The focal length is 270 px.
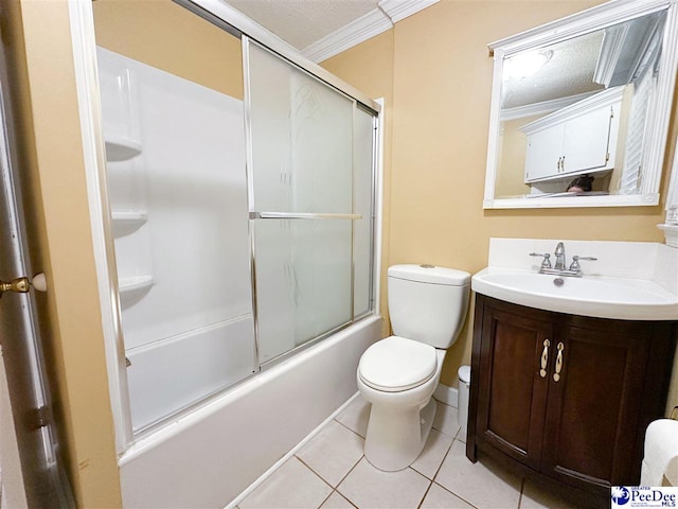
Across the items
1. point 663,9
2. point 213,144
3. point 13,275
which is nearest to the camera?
point 13,275

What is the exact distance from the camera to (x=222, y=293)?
1.77 meters

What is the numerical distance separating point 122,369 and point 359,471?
1054mm

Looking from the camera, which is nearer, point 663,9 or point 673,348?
point 673,348

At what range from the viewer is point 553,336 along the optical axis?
95cm

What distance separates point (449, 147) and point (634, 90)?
707 mm

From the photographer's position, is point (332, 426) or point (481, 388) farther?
point (332, 426)

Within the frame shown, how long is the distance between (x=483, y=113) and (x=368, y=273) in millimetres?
1114

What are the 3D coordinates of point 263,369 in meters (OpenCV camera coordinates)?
(-0.33, 0.50, 1.21)

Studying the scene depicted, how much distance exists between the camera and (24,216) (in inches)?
30.8

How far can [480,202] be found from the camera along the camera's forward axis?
1443 mm

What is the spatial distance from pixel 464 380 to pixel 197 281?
1602mm

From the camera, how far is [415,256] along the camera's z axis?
1692 millimetres

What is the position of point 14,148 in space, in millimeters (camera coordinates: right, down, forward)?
(-890, -289, 754)

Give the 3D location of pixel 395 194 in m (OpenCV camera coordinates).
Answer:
(0.36, -0.38, 1.74)

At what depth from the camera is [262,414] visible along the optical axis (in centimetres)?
115

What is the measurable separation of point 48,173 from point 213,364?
4.49 feet

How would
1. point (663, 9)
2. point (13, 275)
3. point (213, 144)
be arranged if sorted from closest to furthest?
point (13, 275)
point (663, 9)
point (213, 144)

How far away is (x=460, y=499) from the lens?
110cm

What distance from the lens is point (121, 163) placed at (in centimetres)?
135

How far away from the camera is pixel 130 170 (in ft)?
4.53

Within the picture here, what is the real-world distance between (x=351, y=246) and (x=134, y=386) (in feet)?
4.45

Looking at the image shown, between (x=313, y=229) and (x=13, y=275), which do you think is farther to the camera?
(x=313, y=229)
